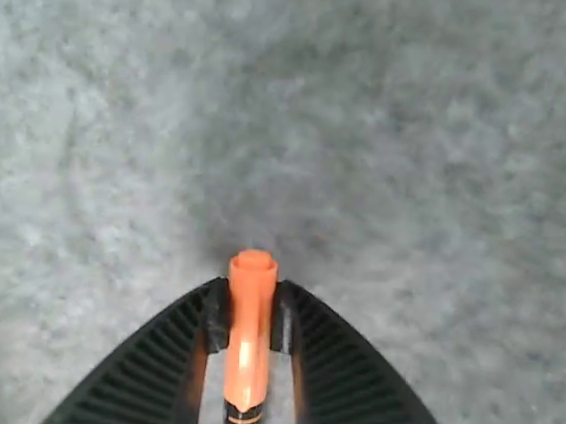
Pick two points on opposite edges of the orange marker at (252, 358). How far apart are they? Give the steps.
Real size ≈ 1.1 cm
Edge pixels: (226, 358), (268, 359)
Apparent size = √((268 − 226)² + (359 − 358)²) = 42 px
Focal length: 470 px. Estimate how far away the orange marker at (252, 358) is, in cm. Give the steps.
Distance = focal length × real size / apparent size = 470 × 1.1 / 42 = 12.3 cm
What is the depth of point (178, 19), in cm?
11.5
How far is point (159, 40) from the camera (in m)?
0.12
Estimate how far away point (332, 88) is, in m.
0.12
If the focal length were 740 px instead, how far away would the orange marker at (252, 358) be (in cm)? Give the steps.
Distance = focal length × real size / apparent size = 740 × 1.1 / 42 = 19.4 cm
